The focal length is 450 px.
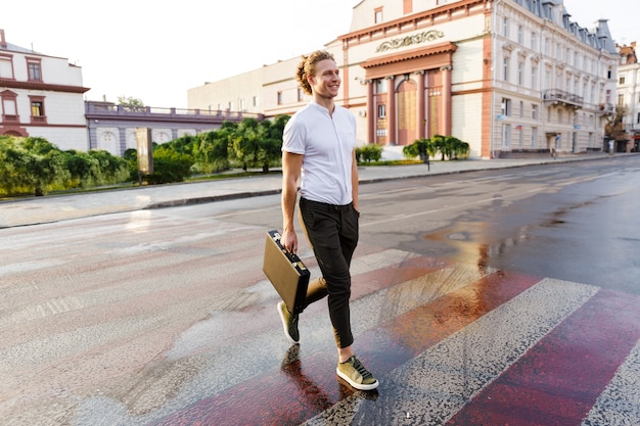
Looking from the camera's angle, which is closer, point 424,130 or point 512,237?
point 512,237

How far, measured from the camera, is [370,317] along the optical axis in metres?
3.97

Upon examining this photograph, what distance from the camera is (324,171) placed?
2.93 m

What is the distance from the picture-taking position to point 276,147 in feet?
79.3

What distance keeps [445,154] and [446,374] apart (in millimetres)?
37066

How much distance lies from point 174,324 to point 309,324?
3.87ft

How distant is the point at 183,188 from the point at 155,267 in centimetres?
1194

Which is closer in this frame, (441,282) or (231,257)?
(441,282)

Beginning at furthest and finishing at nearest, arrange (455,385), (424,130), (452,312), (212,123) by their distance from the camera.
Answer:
(212,123), (424,130), (452,312), (455,385)

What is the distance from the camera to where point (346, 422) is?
8.11ft

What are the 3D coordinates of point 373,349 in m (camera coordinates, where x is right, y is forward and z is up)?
(0.40, 3.35, -1.02)

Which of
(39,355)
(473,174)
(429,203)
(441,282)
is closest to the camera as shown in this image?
(39,355)

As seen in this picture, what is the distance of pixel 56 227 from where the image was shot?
376 inches

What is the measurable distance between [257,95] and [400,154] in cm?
2914

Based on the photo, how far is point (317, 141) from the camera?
9.41 feet

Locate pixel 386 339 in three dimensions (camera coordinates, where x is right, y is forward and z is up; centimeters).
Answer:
(52, 351, -99)

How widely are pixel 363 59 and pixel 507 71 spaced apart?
1443 cm

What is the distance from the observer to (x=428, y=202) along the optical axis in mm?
11992

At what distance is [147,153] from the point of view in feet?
59.9

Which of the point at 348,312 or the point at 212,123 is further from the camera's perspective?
the point at 212,123

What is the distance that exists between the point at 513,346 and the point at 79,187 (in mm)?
18512

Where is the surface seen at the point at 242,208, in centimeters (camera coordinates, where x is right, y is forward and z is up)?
(-203, 1184, 11)

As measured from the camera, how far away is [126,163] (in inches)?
774
